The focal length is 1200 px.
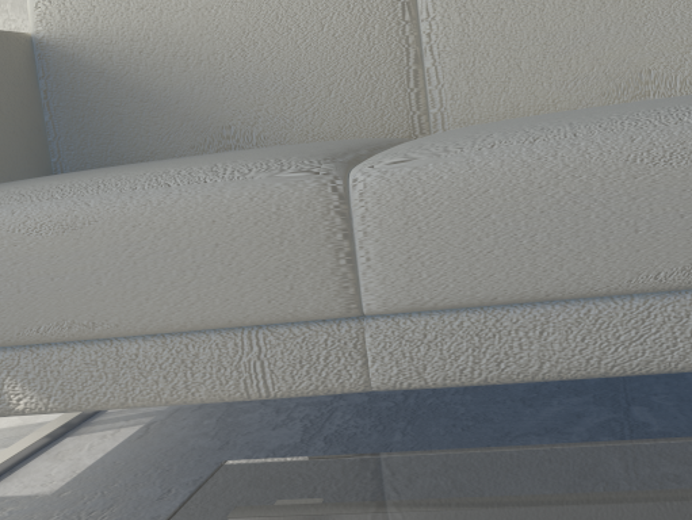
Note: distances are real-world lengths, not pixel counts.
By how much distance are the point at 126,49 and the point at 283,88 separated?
0.78 ft

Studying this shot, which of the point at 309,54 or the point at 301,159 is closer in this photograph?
the point at 301,159

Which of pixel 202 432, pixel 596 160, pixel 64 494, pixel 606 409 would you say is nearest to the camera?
pixel 596 160

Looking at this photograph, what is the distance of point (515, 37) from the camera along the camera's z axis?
161 centimetres

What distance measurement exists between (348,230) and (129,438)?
730 mm

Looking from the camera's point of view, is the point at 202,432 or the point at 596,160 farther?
the point at 202,432

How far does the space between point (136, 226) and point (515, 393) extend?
2.47 ft

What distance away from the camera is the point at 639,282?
1022 millimetres

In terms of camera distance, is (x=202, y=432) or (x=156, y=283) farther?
(x=202, y=432)

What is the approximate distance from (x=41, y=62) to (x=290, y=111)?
385 millimetres

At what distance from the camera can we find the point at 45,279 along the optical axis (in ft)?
3.69

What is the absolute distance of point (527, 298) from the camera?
3.43ft

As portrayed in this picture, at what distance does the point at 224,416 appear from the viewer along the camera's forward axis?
5.71 ft

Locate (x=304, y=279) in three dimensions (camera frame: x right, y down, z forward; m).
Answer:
(-0.04, 0.02, 1.08)

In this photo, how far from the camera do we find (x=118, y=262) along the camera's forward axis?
3.64ft

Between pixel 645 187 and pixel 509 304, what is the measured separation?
5.8 inches

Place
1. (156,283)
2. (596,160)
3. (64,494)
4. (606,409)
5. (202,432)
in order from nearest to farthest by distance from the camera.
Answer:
(596,160) → (156,283) → (64,494) → (606,409) → (202,432)

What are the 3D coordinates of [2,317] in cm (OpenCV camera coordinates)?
(-33, 6, 114)

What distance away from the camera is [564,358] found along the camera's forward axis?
1.06 metres

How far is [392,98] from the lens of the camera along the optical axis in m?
1.65

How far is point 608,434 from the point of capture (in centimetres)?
143

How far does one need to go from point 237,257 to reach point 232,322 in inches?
2.4

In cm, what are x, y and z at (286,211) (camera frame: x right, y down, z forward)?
(-5, -4, 107)
